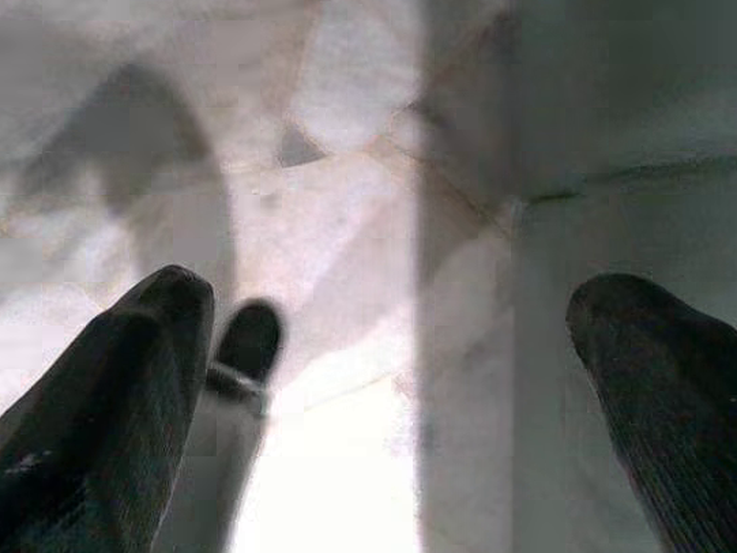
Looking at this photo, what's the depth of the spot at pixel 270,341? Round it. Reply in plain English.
From the viewpoint of this photo, the spot at pixel 270,341 is 62 centimetres away.
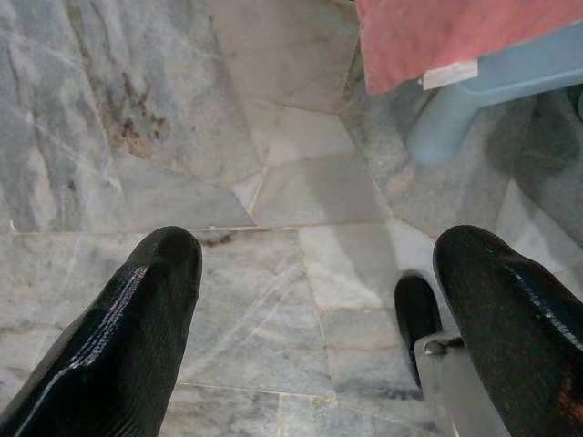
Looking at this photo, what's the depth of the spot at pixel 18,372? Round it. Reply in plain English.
From the viewpoint of this photo, the spot at pixel 18,372 is 84 centimetres away.
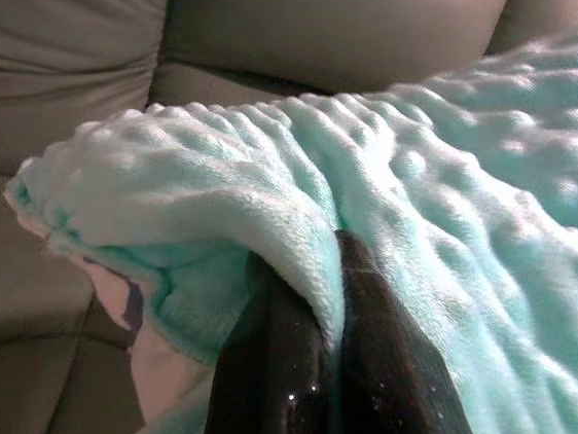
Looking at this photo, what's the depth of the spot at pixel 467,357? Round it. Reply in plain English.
From the viewpoint of this photo, the spot at pixel 467,357 is 9 centimetres away.
